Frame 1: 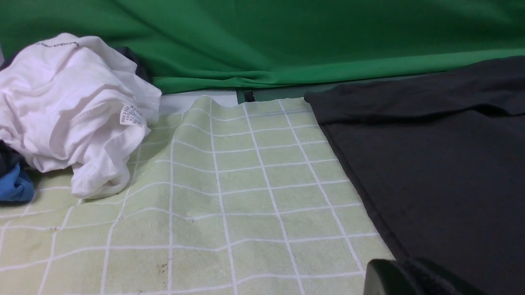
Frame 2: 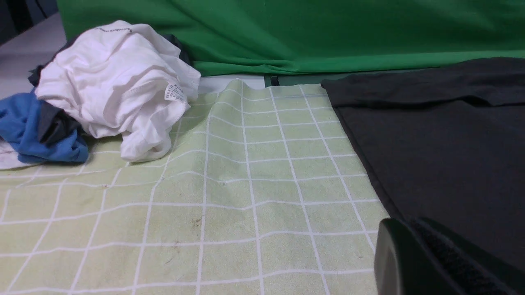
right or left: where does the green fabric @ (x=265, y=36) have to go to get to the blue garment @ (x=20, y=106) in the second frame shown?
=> left
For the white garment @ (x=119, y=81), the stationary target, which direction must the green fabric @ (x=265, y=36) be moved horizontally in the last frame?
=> left
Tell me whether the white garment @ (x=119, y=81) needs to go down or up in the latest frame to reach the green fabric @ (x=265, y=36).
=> up
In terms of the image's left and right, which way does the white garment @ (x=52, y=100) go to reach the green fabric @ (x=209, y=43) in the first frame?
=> right
